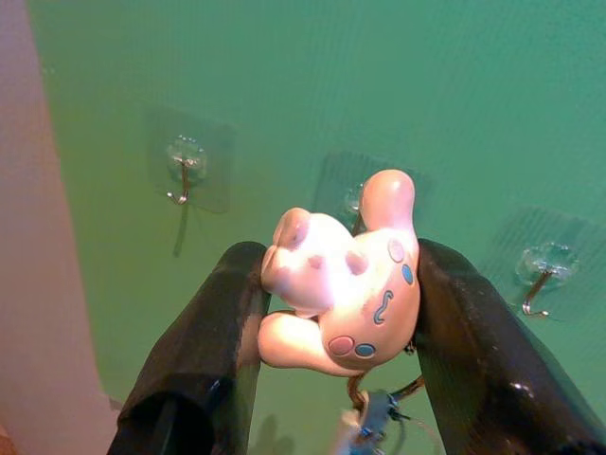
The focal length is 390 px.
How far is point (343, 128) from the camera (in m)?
0.187
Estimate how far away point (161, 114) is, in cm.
21.3
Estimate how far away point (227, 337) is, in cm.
6.4
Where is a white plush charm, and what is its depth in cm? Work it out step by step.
Location: (350, 288)
Edges: (261, 273), (416, 273)
Span in the image = 416 - 261 = 155 px
True span ≈ 3.5 cm
Depth = focal length · true span / span in the image = 390 · 3.5 / 155 = 8.8 cm
